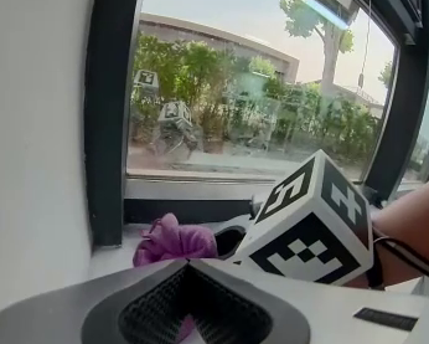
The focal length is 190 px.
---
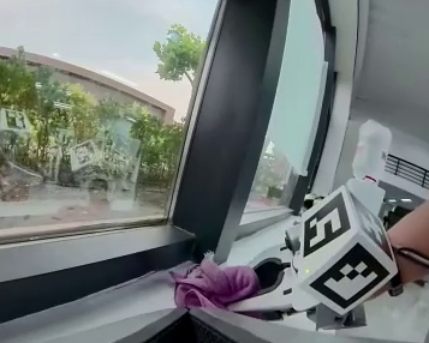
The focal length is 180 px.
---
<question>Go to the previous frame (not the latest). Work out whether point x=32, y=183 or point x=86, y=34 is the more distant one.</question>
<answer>Point x=86, y=34</answer>
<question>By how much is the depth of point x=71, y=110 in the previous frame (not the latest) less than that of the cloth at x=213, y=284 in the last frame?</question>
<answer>2.5 inches</answer>
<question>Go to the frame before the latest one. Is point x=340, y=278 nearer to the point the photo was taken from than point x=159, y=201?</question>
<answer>Yep</answer>
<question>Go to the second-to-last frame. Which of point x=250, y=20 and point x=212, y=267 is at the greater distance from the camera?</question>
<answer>Point x=250, y=20</answer>
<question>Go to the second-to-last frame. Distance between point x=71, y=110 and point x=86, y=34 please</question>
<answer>3.0 inches</answer>
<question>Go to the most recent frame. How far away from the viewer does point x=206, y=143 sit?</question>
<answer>13.2 inches</answer>
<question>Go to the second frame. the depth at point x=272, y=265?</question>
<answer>8.2 inches</answer>
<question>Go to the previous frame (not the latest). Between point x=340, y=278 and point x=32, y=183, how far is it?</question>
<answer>7.9 inches</answer>
